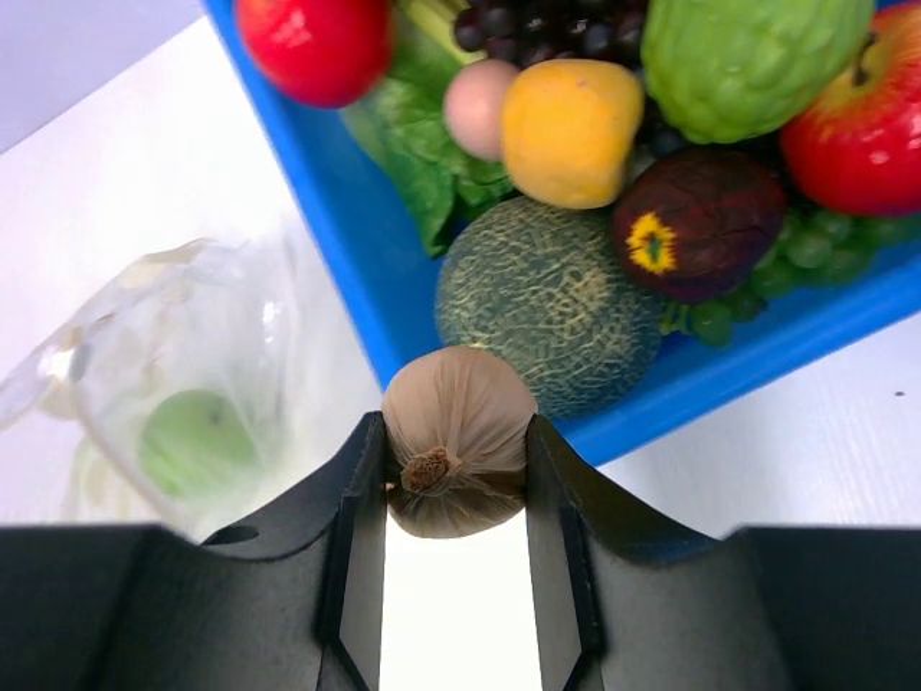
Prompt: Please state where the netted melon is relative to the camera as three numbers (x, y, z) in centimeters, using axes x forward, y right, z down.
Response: (24.4, 3.8, -1.8)

